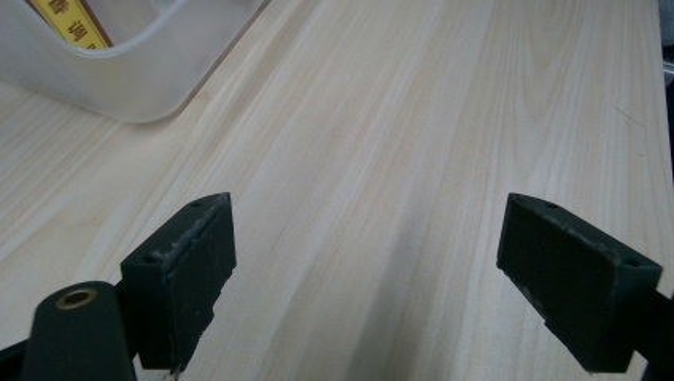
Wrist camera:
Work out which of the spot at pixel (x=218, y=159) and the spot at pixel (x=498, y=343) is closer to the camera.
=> the spot at pixel (x=498, y=343)
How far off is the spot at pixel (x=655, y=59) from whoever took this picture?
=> 8.2 in
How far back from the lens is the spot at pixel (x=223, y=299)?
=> 5.3 in
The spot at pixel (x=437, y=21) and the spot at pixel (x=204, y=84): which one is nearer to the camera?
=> the spot at pixel (x=204, y=84)
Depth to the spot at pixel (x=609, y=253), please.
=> 2.5 in
